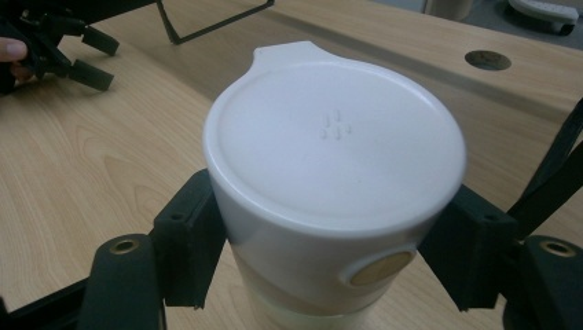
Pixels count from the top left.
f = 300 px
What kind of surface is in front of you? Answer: A light wood-grain tabletop
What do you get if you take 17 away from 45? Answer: 28
In this picture, how far from the camera is point [238, 136]? Answer in centimetres. Reply in plain English. Answer: It's roughly 7.2 cm from the lens.
Next, the distance between the white tabbed lid seen at [334, 156] and point [59, 197]. Answer in centimetres. Reply in plain English. Answer: Roughly 26.0 cm.
How far is point [165, 43] from where the picture was taken? Answer in centimetres. Reply in plain English. Answer: Roughly 42.0 cm.
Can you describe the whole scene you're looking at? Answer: A white, lidded cup is between the dark jaws of a gripper, with a wood-grain table around it. At the upper left, part of a hand is visible next to another black device. A round hole in the tabletop and a pale object can be seen toward the upper right.
How far does the white tabbed lid seen at [334, 156] lie from the point of view of this shot? Answer in centimetres. Reply in plain English. Answer: Approximately 6.9 cm.
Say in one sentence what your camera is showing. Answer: A white cup with a tabbed lid sits between two dark gripper fingers above a wood-grain table.
